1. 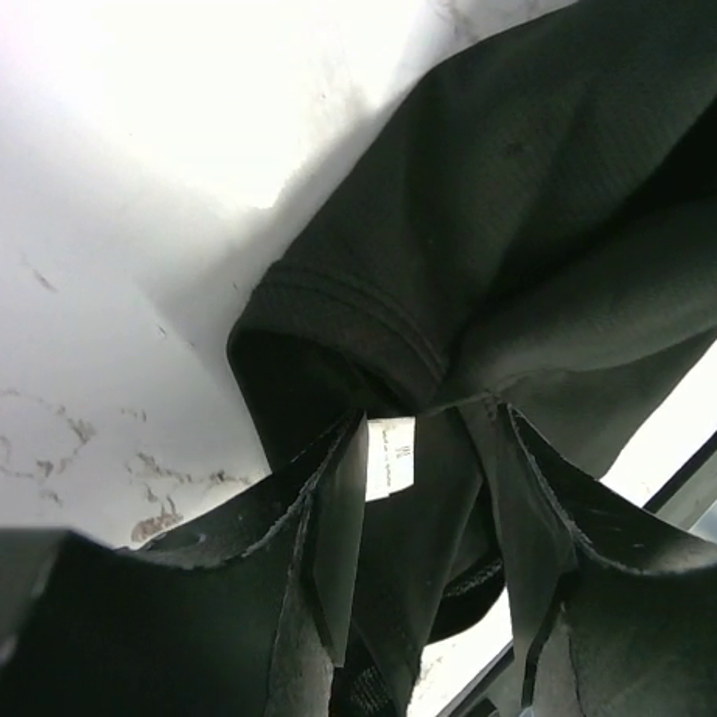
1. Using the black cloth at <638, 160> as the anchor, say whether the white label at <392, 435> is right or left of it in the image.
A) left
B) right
A)
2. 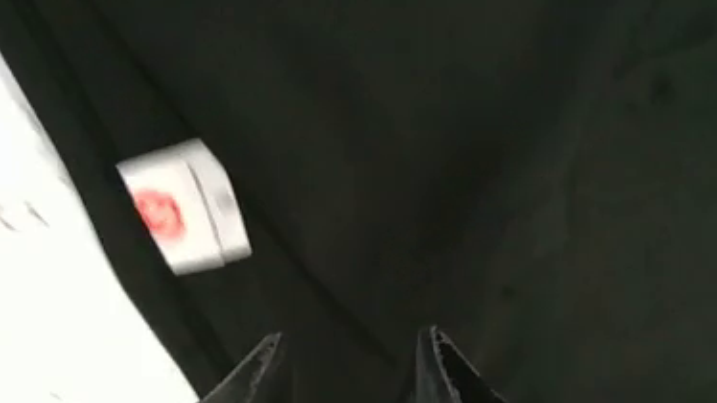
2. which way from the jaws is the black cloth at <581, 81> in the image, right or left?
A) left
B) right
B)
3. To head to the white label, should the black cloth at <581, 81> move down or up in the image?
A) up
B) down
B)
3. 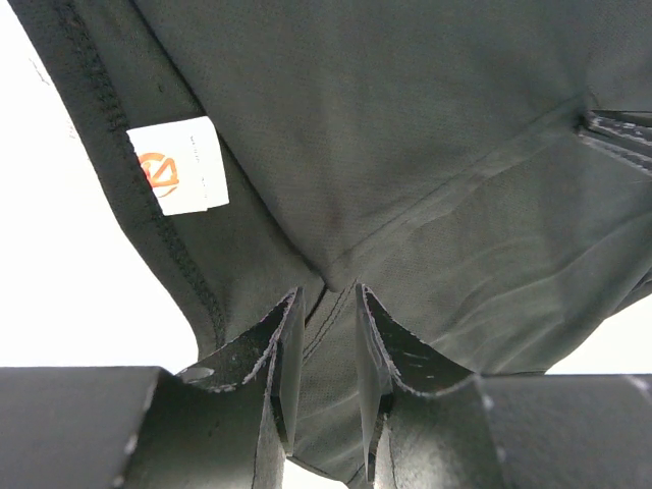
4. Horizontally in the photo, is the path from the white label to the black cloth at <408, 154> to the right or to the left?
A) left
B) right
B)
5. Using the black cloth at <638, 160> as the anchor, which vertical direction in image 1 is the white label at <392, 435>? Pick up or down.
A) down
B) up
A)
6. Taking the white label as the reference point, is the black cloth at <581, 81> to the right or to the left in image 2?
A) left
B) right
B)
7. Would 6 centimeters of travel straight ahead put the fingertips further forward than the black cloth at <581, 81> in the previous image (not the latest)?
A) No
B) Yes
A)
